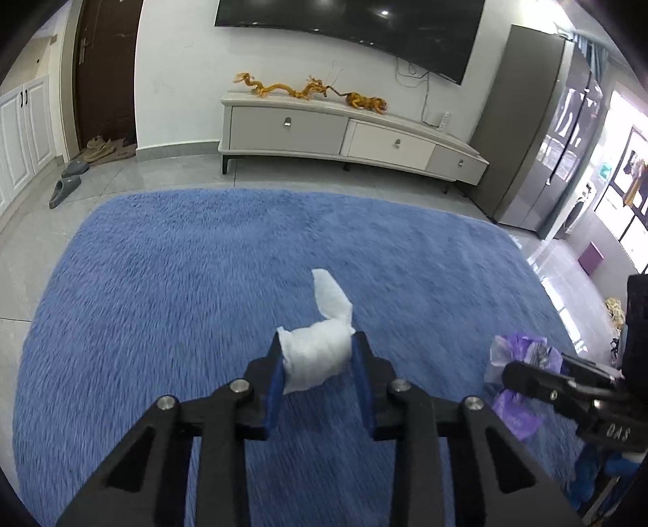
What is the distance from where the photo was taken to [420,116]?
1.382m

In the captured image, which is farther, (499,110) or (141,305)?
(499,110)

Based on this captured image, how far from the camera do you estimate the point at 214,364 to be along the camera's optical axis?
0.420ft

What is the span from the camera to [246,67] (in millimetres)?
943

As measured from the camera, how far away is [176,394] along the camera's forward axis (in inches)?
4.32

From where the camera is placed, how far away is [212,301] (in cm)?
15.4

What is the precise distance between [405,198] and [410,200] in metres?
0.035

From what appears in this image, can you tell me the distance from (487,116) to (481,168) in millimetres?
474

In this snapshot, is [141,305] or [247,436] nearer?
[247,436]

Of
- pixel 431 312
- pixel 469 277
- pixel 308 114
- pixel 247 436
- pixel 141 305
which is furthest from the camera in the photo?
pixel 308 114

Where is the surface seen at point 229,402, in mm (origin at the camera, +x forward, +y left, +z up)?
(68, 29, -41)

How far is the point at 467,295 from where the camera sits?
0.673 ft

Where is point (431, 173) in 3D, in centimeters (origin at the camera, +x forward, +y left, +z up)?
(145.8, -74.0, 66.5)

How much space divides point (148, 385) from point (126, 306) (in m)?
0.062

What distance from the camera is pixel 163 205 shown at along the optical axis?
0.207m

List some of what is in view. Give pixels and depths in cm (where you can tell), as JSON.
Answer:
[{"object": "low TV cabinet", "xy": [348, 133], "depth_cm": 116.1}, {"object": "purple wrapper", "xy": [514, 357], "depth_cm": 11.9}, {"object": "blue shaggy rug", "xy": [182, 283], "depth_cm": 15.8}, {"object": "grey fridge", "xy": [543, 133]}, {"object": "crumpled white tissue", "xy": [320, 353], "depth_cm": 11.0}]

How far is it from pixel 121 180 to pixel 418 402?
5.236 feet

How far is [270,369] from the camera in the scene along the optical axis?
89mm
